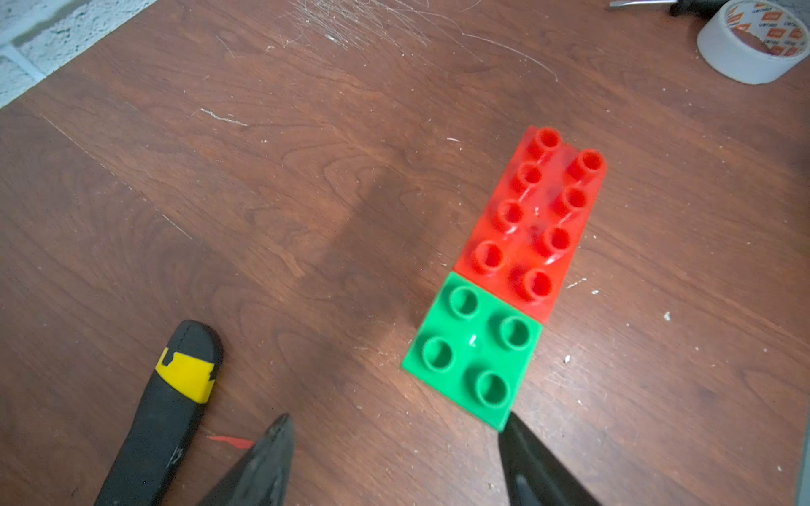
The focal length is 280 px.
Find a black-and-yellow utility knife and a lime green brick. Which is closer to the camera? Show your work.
Black-and-yellow utility knife: at (184, 375), depth ≈ 18.7 cm
Lime green brick: at (471, 352), depth ≈ 8.0 cm
Comparison: 8.0 < 18.7
Answer: lime green brick
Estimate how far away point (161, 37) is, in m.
0.311
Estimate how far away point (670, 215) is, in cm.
24.8
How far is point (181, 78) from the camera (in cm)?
29.2
